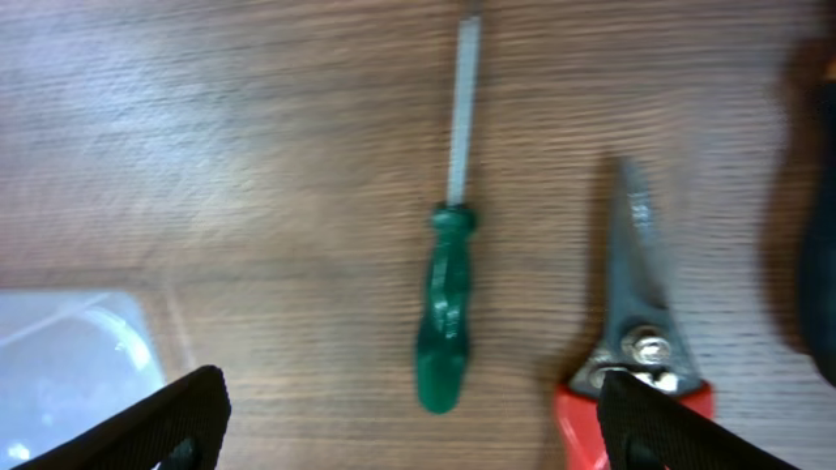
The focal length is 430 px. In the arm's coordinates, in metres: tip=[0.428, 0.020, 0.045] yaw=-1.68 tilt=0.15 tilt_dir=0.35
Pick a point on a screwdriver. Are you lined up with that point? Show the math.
Screwdriver: pixel (442, 344)
Spot straight below the gripper: (423, 304)
Error right in the image ≈ 0.006 m
Error up in the image ≈ -0.012 m
Image right, in the arm's axes = (cos(yaw), sin(yaw)) = (cos(-1.68), sin(-1.68)) = (-0.109, -0.994)
Image up, in the arm's axes = (-sin(yaw), cos(yaw)) = (0.994, -0.109)
Move = error right * image right + error up * image up = 0.006 * (-0.109, -0.994) + (-0.012) * (0.994, -0.109) = (-0.013, -0.005) m
New position = tip + move = (0.428, 0.020) + (-0.013, -0.005) = (0.415, 0.015) m
Distance to move = sqrt((-0.013)^2 + (-0.005)^2) = 0.014 m
Lined up (within 0.02 m)? 0.014 < 0.02, so yes
